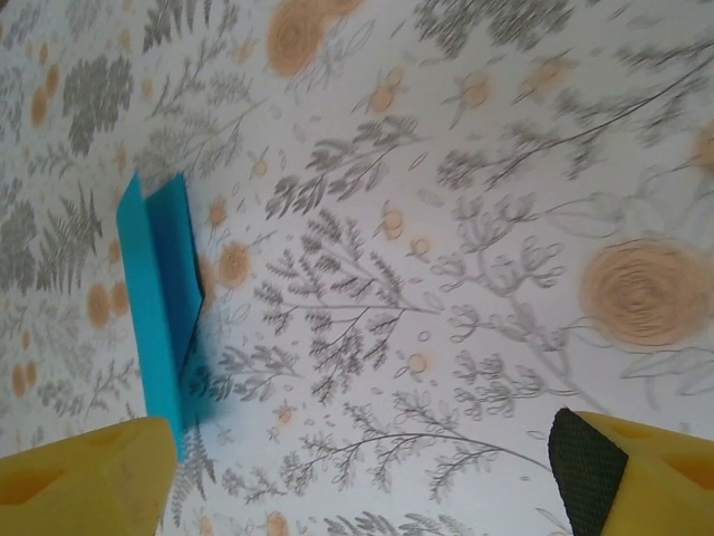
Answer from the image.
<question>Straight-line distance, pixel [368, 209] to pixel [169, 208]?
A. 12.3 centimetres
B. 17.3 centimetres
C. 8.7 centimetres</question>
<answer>B.</answer>
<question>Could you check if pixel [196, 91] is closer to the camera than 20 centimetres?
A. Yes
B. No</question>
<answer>B.</answer>
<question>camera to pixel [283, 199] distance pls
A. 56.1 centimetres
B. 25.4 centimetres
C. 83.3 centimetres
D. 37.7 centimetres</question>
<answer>B.</answer>
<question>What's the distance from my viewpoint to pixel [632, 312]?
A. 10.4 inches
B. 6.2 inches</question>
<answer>B.</answer>
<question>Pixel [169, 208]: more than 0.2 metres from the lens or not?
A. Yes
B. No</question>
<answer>A.</answer>
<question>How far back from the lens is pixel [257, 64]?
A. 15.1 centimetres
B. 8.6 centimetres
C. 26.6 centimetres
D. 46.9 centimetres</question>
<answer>C.</answer>
